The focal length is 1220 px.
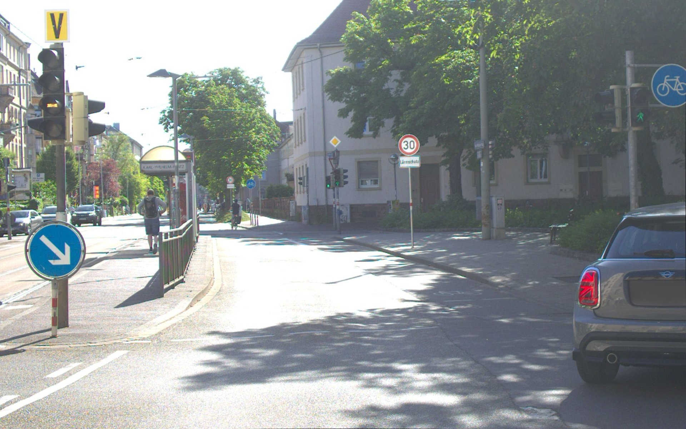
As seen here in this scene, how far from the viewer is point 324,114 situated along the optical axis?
230 ft

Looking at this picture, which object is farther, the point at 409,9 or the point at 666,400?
the point at 409,9

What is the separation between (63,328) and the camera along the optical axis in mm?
13587

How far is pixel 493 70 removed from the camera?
36750 millimetres

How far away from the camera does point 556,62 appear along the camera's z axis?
2218 centimetres

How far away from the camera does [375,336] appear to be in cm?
1360

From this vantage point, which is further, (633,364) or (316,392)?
(316,392)

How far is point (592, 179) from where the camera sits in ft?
210

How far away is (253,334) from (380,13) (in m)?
52.1

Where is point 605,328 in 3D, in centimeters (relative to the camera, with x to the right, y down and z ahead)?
(193, 86, 894)

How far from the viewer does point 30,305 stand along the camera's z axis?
17.8 meters

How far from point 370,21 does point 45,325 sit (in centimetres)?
5216

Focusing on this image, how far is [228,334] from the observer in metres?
13.9

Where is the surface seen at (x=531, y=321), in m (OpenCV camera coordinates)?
(2.41, 1.40, 15.50)

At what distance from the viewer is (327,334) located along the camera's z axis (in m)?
13.8

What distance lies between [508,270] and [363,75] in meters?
40.2

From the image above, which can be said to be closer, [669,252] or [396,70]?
[669,252]

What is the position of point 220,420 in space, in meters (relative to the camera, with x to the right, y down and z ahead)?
(-0.84, 1.47, 8.59)

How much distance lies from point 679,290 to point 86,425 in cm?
428

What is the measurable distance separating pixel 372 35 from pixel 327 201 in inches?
504

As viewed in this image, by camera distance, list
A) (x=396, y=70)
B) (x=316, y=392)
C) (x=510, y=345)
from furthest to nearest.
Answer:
(x=396, y=70) > (x=510, y=345) > (x=316, y=392)

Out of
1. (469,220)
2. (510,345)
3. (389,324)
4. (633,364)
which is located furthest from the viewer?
(469,220)

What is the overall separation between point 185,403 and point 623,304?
3.34 metres
